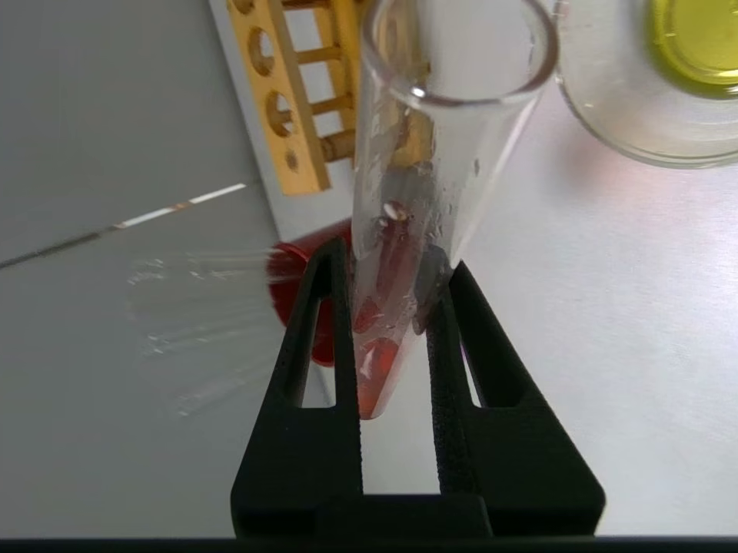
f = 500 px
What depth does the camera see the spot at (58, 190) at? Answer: Along the camera's viewing axis, the spot at (58, 190) is 36.2 cm out.
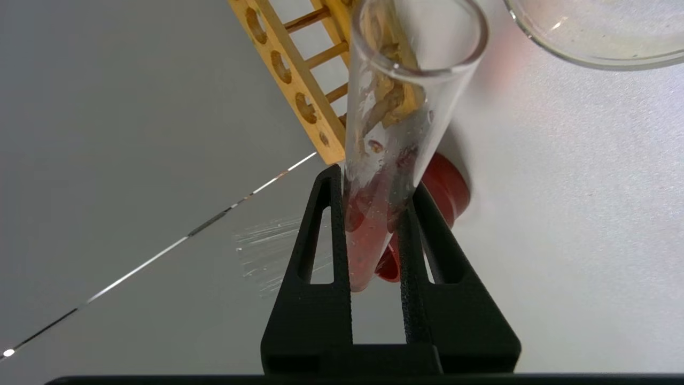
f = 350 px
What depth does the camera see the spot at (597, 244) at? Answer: Along the camera's viewing axis, the spot at (597, 244) is 21.7 cm out.
